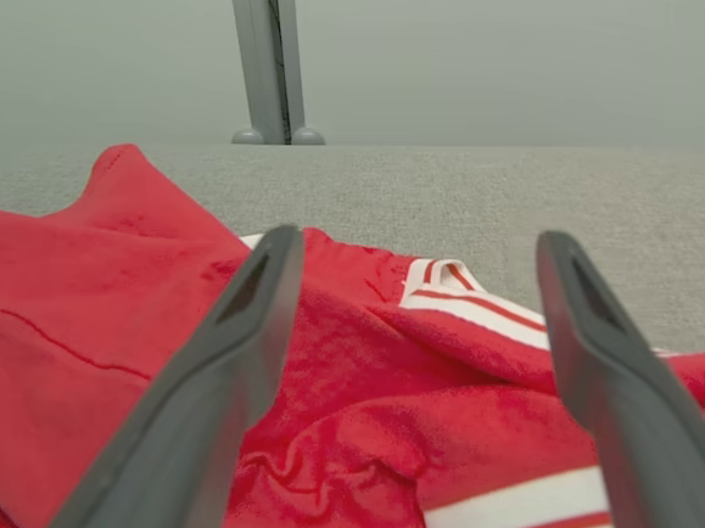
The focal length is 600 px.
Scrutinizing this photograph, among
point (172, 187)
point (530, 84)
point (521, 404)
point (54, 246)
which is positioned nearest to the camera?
point (521, 404)

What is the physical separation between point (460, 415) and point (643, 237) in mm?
187

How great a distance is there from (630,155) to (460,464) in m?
0.306

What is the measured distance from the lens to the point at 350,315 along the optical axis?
0.185 m

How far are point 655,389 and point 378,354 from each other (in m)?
0.118

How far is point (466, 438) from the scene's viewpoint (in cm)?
16.5

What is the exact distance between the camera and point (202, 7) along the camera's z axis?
0.624 meters

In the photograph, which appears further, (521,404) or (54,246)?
(54,246)

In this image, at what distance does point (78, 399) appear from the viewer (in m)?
0.172

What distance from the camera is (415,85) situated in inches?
25.65

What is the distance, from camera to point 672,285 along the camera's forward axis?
266 mm

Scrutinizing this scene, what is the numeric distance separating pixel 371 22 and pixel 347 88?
80 mm

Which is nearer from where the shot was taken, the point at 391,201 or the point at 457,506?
the point at 457,506

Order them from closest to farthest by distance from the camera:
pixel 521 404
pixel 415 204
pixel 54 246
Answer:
pixel 521 404 < pixel 54 246 < pixel 415 204

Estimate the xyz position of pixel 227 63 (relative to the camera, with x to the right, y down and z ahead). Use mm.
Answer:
(-137, -221, 658)

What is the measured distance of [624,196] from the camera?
1.100ft

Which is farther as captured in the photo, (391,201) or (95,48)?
(95,48)

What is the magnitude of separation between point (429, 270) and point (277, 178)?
0.143 m

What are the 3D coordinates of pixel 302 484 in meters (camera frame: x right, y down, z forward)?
(-0.014, 0.062, 0.177)

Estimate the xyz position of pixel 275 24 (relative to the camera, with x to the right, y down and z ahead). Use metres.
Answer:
(-0.083, -0.260, 0.641)

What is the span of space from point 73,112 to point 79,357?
61.5 centimetres

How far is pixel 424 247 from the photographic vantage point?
0.972 feet

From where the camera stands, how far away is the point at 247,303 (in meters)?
0.092
